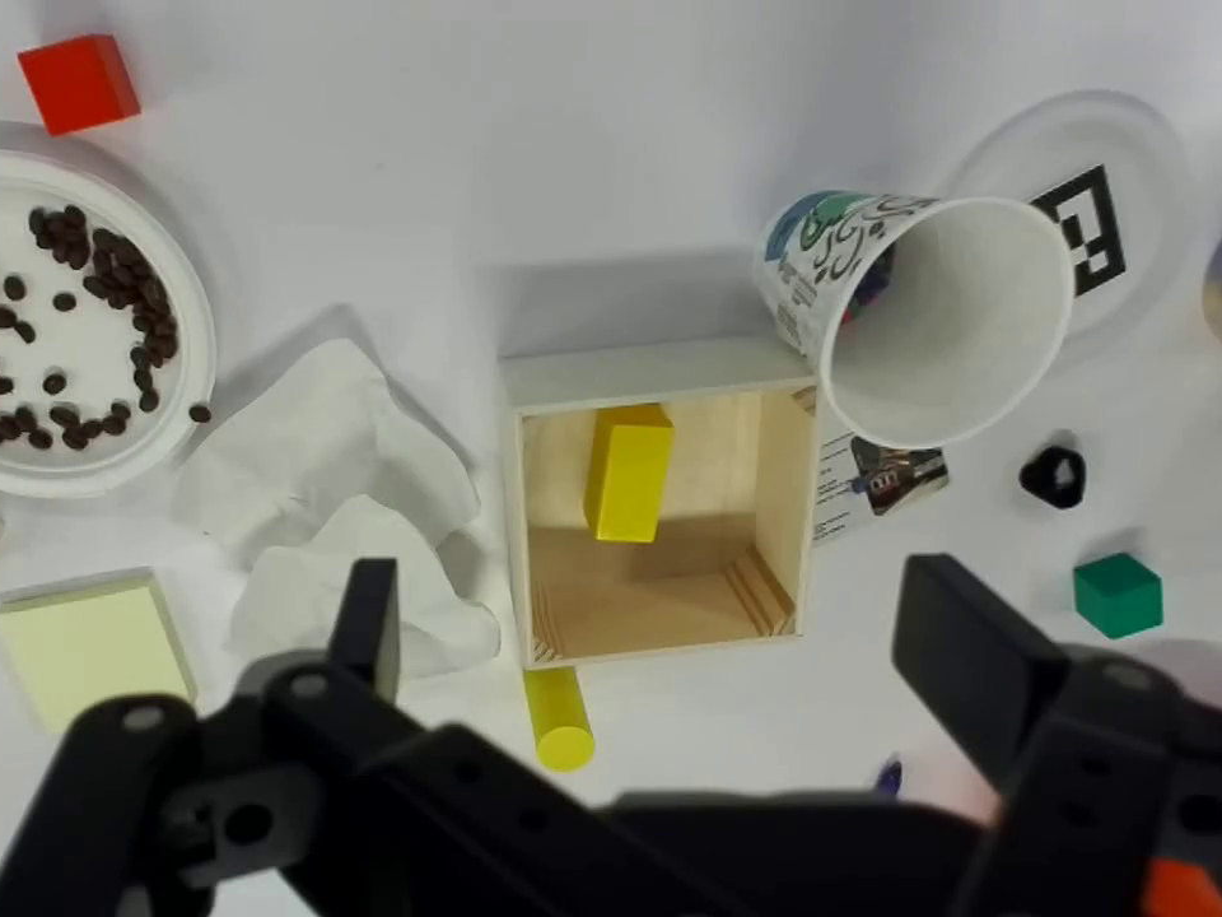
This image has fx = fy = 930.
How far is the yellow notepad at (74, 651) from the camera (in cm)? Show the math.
Actual size ≈ 8.9 cm
Endpoints: (9, 668), (175, 627)
Apparent size = √((175 − 9)² + (668 − 627)²) = 171 px
Distance = focal length × actual size ÷ apparent size = 930 × 8.9 ÷ 171 = 48.4 cm
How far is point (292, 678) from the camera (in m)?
0.116
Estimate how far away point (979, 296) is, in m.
0.379
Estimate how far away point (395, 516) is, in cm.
44.4
